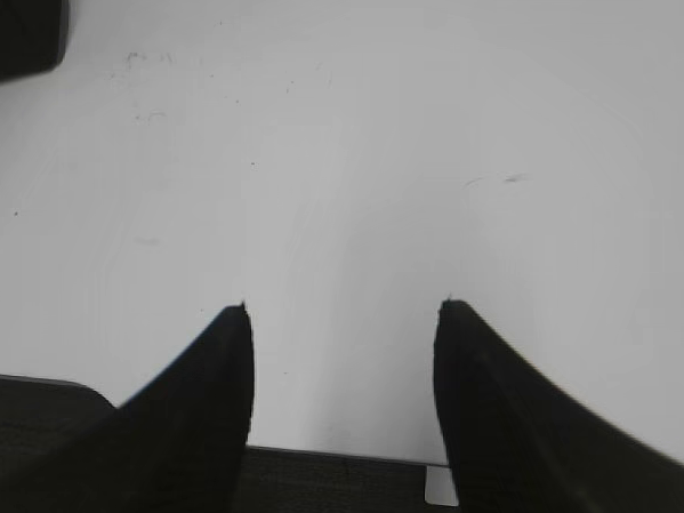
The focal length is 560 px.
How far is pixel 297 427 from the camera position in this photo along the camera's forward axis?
31.4 cm

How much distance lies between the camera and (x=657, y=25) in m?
0.427

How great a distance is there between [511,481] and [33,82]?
1.467ft

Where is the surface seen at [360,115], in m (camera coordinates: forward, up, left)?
(0.397, 0.101, -0.013)

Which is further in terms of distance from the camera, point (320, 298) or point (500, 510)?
point (320, 298)

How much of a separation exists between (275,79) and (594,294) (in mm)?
264

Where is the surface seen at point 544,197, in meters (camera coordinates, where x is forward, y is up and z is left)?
(0.369, 0.039, -0.134)

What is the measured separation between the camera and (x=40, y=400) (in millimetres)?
324

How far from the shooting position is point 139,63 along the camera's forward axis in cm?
42.0

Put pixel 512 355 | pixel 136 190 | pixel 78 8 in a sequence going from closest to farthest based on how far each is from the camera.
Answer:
pixel 512 355
pixel 136 190
pixel 78 8

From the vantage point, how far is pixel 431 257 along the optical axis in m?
0.353

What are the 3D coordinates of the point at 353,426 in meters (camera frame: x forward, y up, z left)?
(0.314, -0.094, -0.006)

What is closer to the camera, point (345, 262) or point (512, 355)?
point (512, 355)

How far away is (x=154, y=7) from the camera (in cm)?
44.2

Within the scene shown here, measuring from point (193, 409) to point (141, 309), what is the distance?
0.927 feet

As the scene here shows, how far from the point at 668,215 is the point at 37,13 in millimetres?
455

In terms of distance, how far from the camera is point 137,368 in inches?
12.96

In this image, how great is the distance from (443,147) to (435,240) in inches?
2.83

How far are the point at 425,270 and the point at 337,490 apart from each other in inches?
29.82

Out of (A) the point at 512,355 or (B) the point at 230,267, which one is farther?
(B) the point at 230,267

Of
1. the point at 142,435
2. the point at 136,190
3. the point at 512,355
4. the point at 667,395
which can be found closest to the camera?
the point at 142,435

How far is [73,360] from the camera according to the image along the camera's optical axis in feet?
1.089

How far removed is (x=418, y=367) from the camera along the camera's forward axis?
0.326 m
